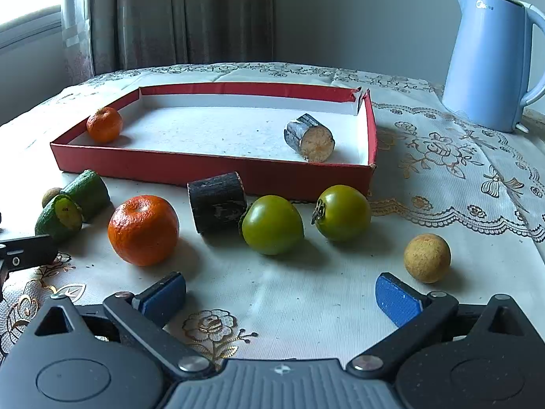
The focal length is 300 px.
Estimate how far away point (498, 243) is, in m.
0.179
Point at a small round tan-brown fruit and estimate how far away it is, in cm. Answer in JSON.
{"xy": [427, 252], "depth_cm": 14.6}
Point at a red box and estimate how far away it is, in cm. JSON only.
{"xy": [190, 116], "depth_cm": 34.5}
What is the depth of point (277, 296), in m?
0.152
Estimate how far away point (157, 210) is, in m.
0.160
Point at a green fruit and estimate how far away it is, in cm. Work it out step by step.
Location: (271, 223)
Edges: (248, 245), (294, 207)
Span in pixels = √((294 - 248)² + (245 - 207)²) = 60 px
True span ≈ 3.4 cm
Depth = focal length × true span / span in pixels = 300 × 3.4 / 60 = 17.0 cm
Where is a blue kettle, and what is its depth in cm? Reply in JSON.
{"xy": [489, 70], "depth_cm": 34.1}
